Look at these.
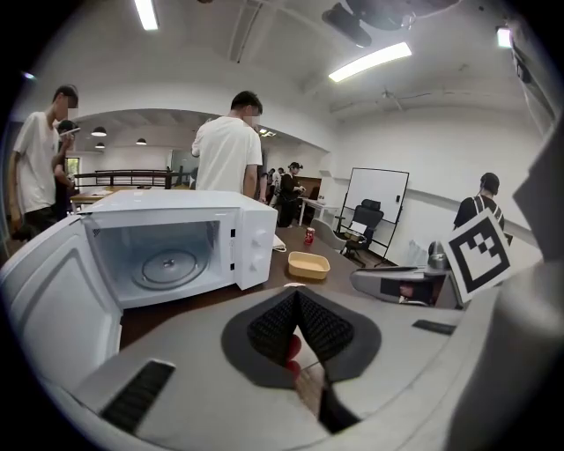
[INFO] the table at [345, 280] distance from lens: 0.50 meters.
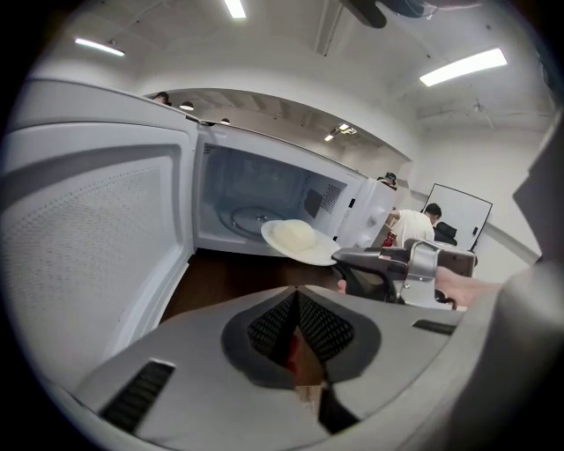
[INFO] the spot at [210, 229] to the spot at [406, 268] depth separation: 0.15 meters.
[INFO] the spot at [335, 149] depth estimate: 4.18 meters.
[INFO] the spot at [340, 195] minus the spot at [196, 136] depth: 0.13 meters.
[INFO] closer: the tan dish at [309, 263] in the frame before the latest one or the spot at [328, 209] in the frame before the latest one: The tan dish at [309, 263] in the frame before the latest one.
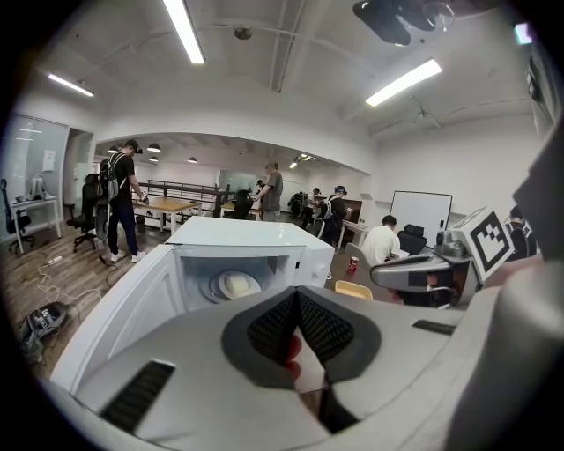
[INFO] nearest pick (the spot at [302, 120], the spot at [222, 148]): The spot at [302, 120].
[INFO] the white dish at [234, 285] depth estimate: 0.38 meters.
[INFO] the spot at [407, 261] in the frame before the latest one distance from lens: 0.12 meters.
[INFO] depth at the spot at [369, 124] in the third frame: 2.34 meters.
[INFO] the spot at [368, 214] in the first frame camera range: 2.01 meters.
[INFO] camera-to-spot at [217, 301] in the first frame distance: 0.31 meters.
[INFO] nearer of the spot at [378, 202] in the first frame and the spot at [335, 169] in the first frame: The spot at [378, 202] in the first frame.
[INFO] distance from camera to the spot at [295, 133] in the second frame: 3.99 meters.
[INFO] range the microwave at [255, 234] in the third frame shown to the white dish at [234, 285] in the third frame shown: 0.18 meters.
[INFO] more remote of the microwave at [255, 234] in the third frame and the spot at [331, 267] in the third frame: The spot at [331, 267] in the third frame.
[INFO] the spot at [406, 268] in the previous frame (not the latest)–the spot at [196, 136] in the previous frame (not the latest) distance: 0.32 meters.
